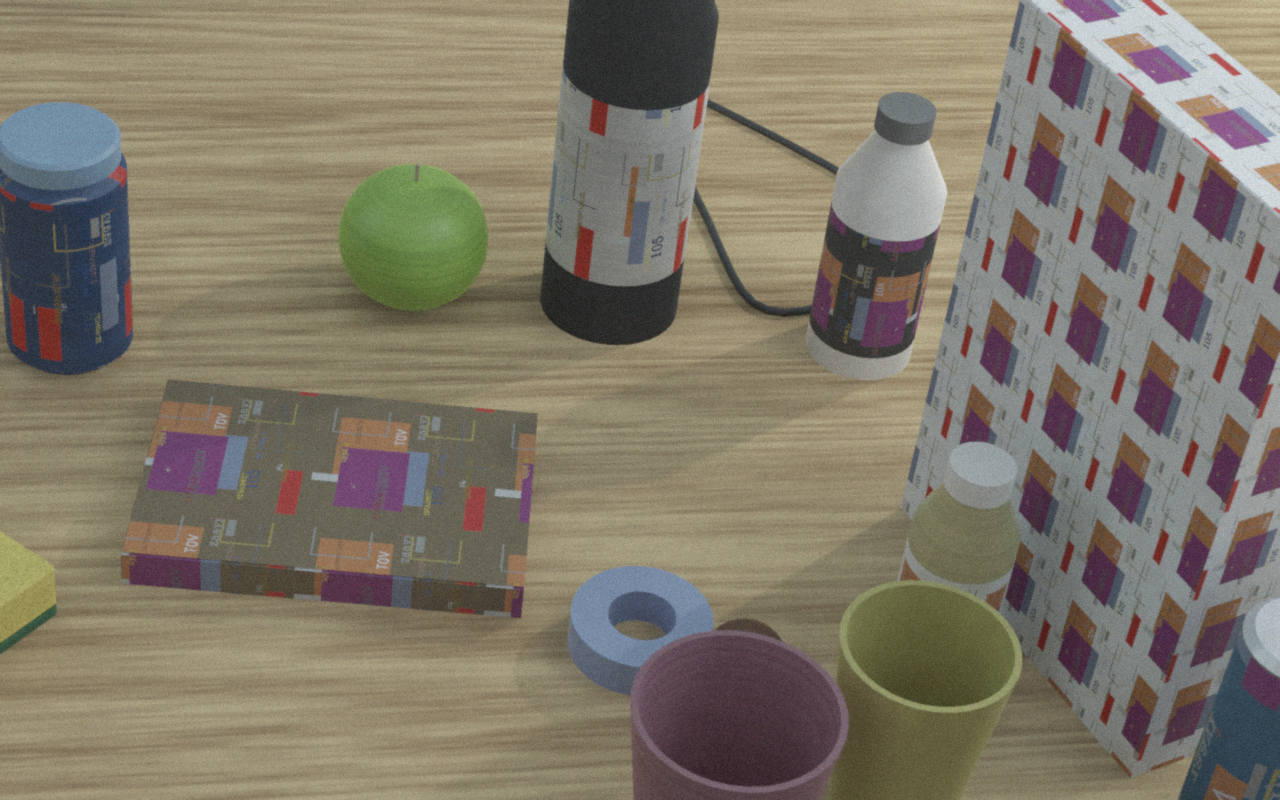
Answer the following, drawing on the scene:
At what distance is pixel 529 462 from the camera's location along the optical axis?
3.865 ft

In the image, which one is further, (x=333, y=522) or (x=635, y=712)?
(x=333, y=522)

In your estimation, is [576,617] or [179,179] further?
[179,179]

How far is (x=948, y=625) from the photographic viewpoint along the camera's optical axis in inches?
40.48

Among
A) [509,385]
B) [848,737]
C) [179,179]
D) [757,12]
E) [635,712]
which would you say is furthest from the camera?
[757,12]

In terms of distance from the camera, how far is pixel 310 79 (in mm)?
1462

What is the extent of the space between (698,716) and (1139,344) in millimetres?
242

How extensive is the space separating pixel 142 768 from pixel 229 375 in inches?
10.63

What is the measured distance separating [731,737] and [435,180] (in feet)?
1.285

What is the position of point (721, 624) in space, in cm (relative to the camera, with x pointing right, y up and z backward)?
(3.9, -10.6, -113.3)

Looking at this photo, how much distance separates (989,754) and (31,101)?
69.9 cm

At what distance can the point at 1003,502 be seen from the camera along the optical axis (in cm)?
105.1

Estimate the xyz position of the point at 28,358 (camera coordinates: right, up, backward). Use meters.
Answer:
(-0.311, 0.021, -1.213)

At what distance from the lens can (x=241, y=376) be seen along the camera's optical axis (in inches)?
48.69

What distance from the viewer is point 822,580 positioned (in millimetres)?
1163

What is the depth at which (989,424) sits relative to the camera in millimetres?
1120

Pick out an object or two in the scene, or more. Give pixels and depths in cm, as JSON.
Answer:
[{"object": "cup", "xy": [924, 666], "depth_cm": 104.3}, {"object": "bottle", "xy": [879, 245], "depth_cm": 123.3}]

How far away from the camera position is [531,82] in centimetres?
148.6
